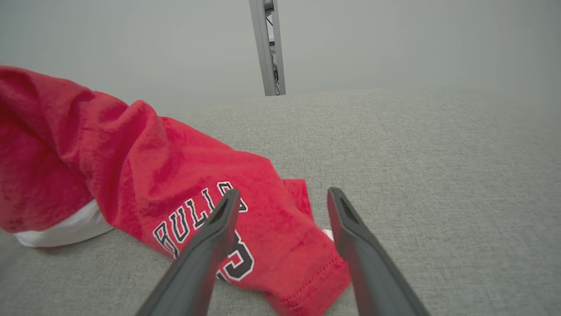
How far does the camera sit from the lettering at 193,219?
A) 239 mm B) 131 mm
B

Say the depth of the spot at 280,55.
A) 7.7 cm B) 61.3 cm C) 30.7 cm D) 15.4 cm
B

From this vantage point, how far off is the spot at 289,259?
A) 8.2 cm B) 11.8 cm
B

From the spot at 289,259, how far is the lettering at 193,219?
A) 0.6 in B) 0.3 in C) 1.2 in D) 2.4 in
D

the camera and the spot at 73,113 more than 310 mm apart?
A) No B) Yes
A

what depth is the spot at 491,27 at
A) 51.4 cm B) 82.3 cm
A

